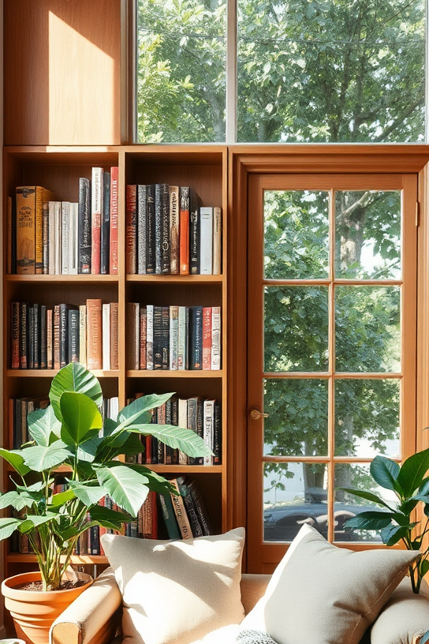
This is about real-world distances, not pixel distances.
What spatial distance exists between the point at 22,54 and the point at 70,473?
6.26 ft

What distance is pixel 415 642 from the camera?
234cm

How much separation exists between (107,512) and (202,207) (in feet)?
4.95

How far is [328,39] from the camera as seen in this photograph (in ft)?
13.4

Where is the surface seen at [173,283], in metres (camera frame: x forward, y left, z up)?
(4.00, 0.19, 0.18)

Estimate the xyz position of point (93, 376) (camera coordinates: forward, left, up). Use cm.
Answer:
(329, 47, -21)

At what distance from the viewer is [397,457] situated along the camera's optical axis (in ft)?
13.0

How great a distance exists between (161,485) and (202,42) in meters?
2.16

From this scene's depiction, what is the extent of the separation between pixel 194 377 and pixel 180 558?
1241 millimetres

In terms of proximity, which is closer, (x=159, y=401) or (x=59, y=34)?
(x=159, y=401)

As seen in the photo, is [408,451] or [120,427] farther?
[408,451]

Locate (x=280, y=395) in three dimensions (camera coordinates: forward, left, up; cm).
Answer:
(401, -32, -35)

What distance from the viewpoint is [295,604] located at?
8.45 ft

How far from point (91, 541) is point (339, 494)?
118 cm

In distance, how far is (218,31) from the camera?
4.13 metres

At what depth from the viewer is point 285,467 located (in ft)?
13.1

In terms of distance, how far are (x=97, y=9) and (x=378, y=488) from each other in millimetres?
2527

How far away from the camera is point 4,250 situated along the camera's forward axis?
12.7 ft

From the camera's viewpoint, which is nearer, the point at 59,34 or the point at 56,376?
the point at 56,376

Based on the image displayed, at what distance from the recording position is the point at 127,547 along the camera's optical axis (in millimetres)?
2895

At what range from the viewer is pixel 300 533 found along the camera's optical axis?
9.81 feet
